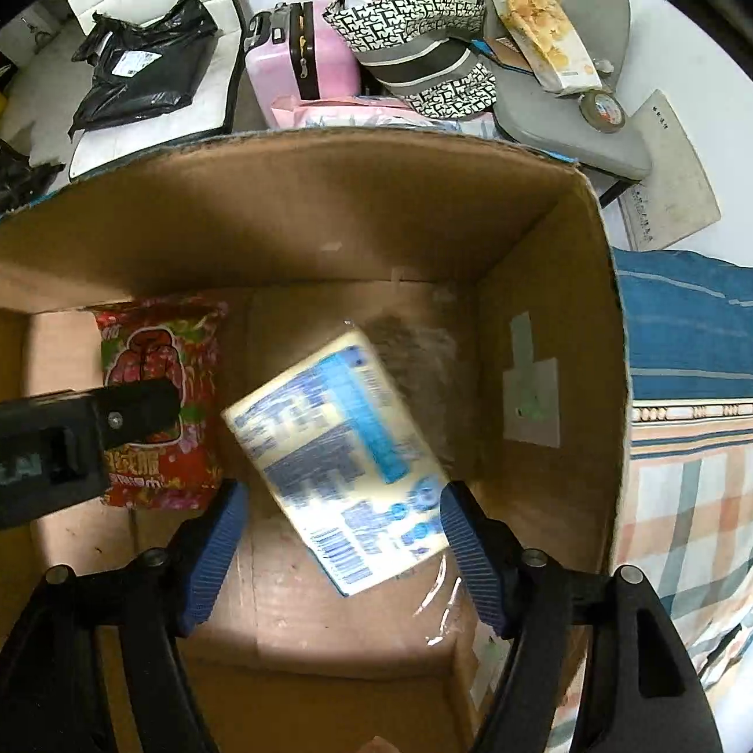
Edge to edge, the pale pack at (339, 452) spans 5.7 centimeters.
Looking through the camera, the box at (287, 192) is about 9.5 centimeters away.
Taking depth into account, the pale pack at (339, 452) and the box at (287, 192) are 8.7 centimeters apart.
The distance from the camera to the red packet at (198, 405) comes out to 15.5 centimeters.
